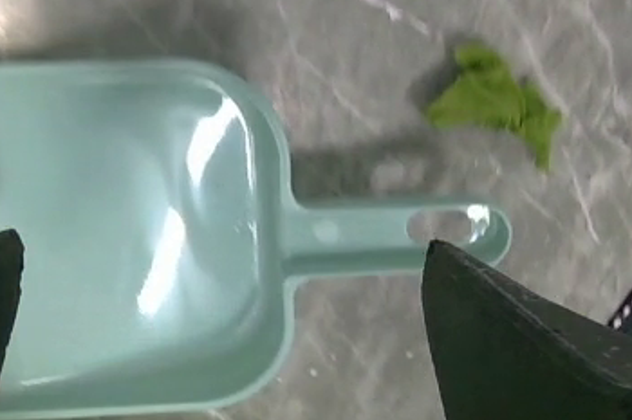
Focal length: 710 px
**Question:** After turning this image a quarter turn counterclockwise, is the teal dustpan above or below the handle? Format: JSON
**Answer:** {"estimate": "below"}

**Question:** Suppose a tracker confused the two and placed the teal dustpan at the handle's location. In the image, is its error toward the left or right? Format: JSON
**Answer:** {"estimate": "right"}

